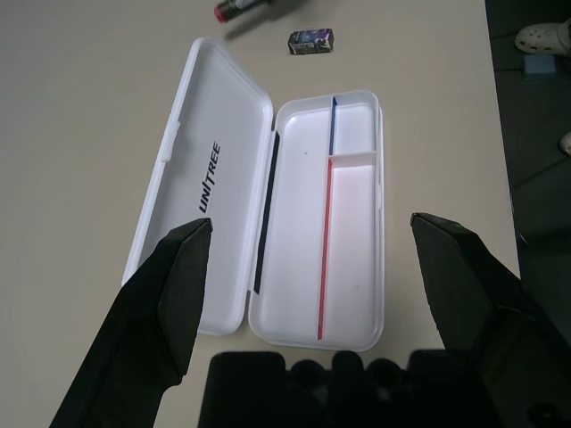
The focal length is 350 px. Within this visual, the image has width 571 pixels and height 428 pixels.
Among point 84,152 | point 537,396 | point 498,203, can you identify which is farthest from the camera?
point 84,152

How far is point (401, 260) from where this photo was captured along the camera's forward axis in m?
0.227

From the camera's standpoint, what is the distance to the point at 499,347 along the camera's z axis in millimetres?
76

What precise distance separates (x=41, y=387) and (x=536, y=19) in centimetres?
150.0

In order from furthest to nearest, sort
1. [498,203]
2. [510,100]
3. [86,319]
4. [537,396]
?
[510,100] > [86,319] > [498,203] > [537,396]

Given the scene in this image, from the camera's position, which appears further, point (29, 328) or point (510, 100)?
point (510, 100)

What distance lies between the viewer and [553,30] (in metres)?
1.010

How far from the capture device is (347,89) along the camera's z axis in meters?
0.304

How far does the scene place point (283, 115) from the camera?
1.000ft

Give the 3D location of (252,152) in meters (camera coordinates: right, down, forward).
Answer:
(-0.025, -0.048, 0.279)

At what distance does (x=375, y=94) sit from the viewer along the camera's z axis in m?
0.277

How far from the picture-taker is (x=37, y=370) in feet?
0.895

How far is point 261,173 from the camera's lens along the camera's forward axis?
277 millimetres

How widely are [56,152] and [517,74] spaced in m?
1.219

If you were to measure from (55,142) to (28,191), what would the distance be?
0.063 metres

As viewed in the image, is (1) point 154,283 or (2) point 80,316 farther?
(2) point 80,316

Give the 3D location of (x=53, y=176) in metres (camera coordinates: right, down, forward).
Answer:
(-0.245, -0.039, 0.370)

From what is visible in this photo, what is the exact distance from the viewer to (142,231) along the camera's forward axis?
183 mm

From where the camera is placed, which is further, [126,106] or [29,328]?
[126,106]

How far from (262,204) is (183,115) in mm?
85

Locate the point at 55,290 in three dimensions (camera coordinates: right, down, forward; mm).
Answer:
(-198, 67, 302)

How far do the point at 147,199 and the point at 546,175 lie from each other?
0.408 metres

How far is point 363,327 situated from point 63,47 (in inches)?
21.00
